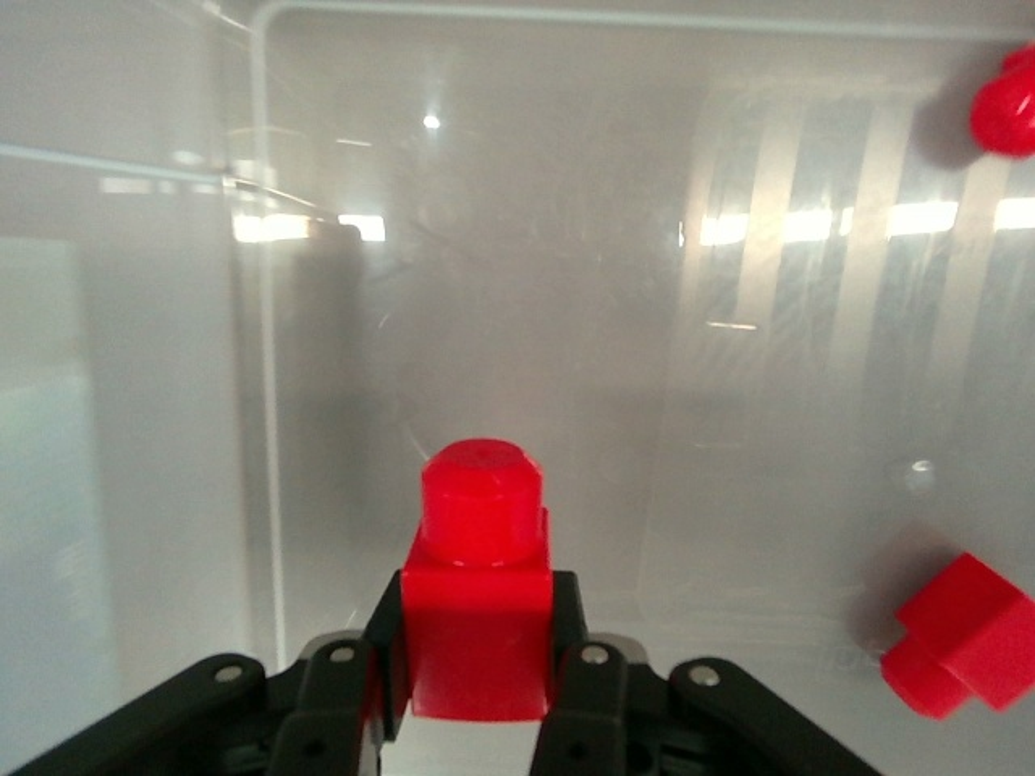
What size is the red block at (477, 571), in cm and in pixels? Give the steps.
Real size ≈ 6.3 cm
Opposite edges: (477, 438), (477, 721)
Size in pixels = 721 - 438 = 283 px
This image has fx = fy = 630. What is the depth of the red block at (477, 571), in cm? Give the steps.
Distance = focal length × real size / size in pixels = 630 × 6.3 / 283 = 14.0 cm
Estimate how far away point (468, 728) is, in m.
0.27
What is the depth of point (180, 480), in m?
0.24
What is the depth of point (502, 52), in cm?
20.9
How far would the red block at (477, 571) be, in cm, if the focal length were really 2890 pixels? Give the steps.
Distance = focal length × real size / size in pixels = 2890 × 6.3 / 283 = 64.3 cm
